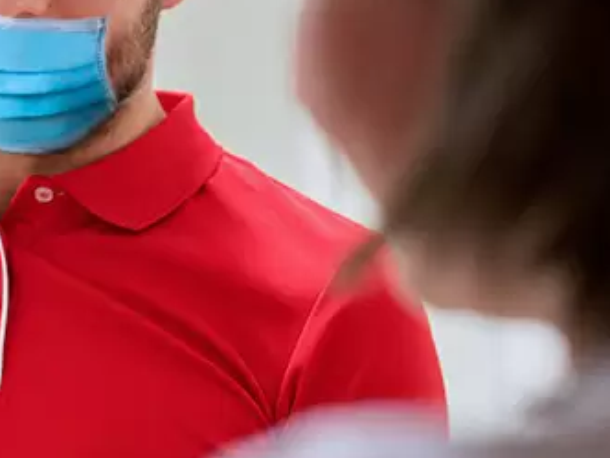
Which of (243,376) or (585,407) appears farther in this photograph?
(243,376)

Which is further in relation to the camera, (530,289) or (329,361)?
(329,361)

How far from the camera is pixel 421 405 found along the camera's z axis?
41.8 inches

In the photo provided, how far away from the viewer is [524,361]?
8.75ft

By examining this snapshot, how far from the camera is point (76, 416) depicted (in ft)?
3.48

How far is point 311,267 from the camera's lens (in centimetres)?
113

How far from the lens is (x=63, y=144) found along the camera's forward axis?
1.17 metres

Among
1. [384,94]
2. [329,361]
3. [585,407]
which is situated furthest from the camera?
[329,361]

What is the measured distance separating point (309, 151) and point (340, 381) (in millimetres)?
2364

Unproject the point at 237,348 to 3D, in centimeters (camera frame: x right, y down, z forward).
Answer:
(-5, 8, 109)

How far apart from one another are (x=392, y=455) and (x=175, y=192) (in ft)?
2.65

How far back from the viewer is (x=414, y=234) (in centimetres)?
42

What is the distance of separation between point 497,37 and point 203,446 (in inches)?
28.0

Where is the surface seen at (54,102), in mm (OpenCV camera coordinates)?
(-190, -96, 1150)

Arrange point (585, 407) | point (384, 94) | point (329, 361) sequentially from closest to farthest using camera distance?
point (585, 407) → point (384, 94) → point (329, 361)

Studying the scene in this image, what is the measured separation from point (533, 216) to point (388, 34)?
0.07 meters

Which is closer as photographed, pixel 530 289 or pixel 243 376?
pixel 530 289

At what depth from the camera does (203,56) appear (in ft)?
11.6

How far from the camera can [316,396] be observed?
1061 millimetres

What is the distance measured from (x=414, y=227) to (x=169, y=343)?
0.69 m

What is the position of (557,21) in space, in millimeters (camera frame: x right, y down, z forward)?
(62, -51, 386)

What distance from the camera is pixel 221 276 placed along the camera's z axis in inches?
43.9
